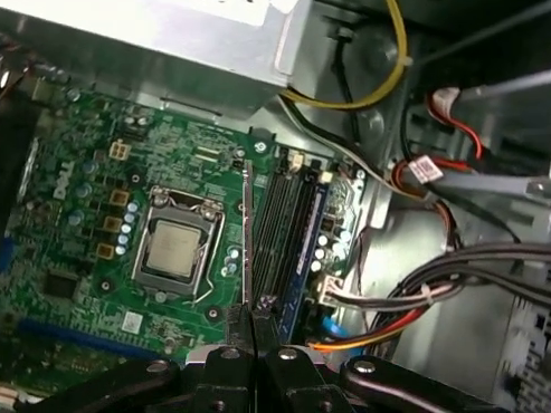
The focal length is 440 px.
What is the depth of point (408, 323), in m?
0.26
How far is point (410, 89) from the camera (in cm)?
31.8
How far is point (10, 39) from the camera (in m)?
0.23
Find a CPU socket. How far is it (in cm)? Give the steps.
Position in the image: (183, 226)
Endpoints: (168, 291), (189, 194)
Size in the image = √((189 - 168)² + (291 - 194)²) = 99 px
Actual size ≈ 6.6 cm
Depth = focal length × actual size / size in the image = 440 × 6.6 / 99 = 29.3 cm
